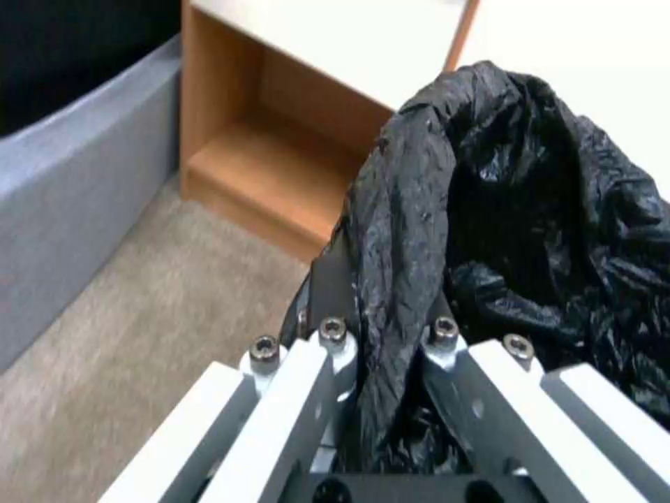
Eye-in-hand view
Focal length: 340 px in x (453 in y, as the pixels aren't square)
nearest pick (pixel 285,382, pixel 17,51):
Pixel 285,382.
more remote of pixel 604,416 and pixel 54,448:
Pixel 54,448.
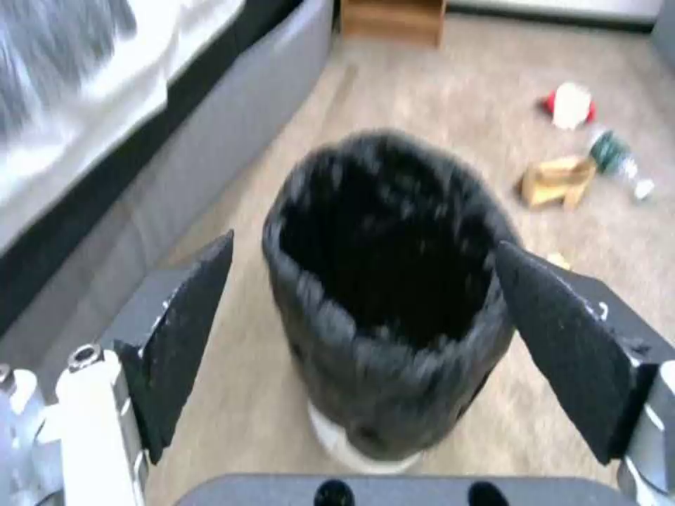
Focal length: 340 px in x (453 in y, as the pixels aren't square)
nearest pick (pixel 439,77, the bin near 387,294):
The bin near 387,294.
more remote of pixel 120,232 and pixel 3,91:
Pixel 120,232.
